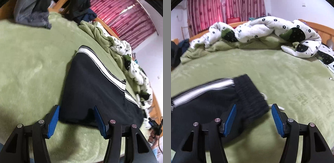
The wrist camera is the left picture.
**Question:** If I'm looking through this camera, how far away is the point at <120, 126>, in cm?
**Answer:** 6.3 cm

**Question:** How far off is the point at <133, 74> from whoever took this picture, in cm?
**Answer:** 77.5 cm

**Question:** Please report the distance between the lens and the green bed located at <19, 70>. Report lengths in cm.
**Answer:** 8.8 cm

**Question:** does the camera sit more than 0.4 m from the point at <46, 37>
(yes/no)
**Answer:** No

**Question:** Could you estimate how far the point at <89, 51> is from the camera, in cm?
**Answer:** 23.7 cm

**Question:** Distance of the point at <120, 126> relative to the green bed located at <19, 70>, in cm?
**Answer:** 15.2 cm

